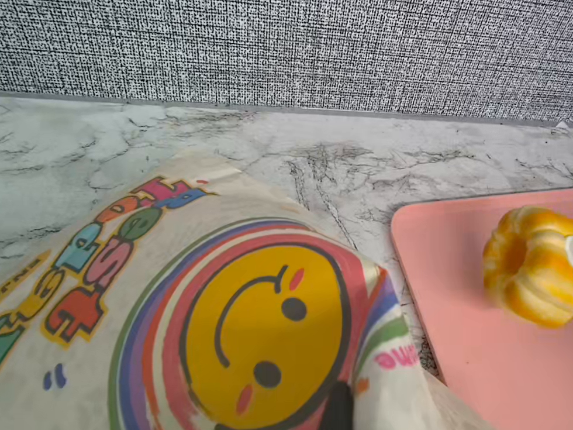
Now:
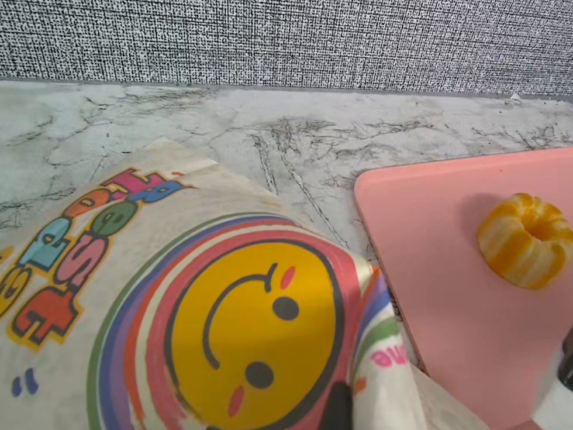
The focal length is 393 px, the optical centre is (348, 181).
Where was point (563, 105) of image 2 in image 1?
out of view
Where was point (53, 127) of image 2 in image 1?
[96, 148]
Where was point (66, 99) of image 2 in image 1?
[109, 119]
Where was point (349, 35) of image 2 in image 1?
[390, 59]
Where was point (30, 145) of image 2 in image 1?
[73, 167]
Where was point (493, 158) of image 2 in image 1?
[538, 195]
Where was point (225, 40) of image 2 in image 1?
[265, 62]
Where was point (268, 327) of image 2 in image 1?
moved
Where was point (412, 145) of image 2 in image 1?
[452, 177]
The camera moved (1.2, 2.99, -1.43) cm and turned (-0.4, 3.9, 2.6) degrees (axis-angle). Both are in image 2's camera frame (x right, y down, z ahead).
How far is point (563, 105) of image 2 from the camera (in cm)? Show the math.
Match in image 1: out of view, so can't triangulate
Estimated depth ≈ 65.5 cm
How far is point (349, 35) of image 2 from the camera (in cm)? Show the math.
Match in image 1: (390, 59)
Lens distortion: small, but non-square pixels can throw off triangulation
Estimated depth ≈ 54.2 cm
